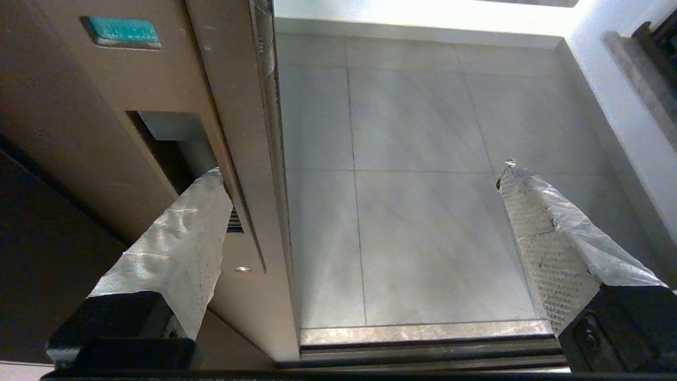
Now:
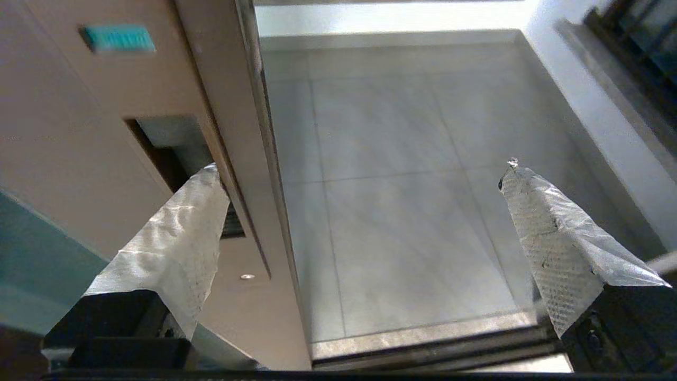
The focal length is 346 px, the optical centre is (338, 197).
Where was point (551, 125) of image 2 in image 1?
[585, 138]
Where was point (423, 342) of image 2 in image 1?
[442, 338]
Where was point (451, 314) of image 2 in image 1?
[470, 315]
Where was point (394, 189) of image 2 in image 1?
[424, 185]
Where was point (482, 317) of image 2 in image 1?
[501, 321]
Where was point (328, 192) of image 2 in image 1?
[358, 182]
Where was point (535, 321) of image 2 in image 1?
[551, 331]
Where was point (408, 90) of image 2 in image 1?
[444, 88]
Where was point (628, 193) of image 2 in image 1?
[658, 215]
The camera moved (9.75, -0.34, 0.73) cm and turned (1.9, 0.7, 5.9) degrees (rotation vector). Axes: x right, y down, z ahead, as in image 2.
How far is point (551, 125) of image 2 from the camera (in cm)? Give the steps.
Match in image 1: (585, 138)
Lens distortion: small
With the camera's turn undone = (585, 138) rotated by (-1.9, -0.7, -5.9) degrees = (571, 126)
Parallax in x = 571 - 551 = 20 px
Pixels from centre = 571 - 338 = 233 px
Depth = (focal length · move right - pixels from centre · move ahead) / parallax = (346 · 9.75 - 233 · 0.73) / 20 = (3373.5 - 170.09) / 20 = 3203.41 / 20 = 160.2 cm
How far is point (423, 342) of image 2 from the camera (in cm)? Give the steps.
Match in image 1: (442, 338)
Lens distortion: small
With the camera's turn undone = (442, 338) rotated by (-1.9, -0.7, -5.9) degrees = (453, 340)
Parallax in x = 453 - 423 = 30 px
Pixels from centre = 453 - 338 = 115 px
Depth = (focal length · move right - pixels from centre · move ahead) / parallax = (346 · 9.75 - 115 · 0.73) / 30 = (3373.5 - 83.95) / 30 = 3289.55 / 30 = 109.7 cm
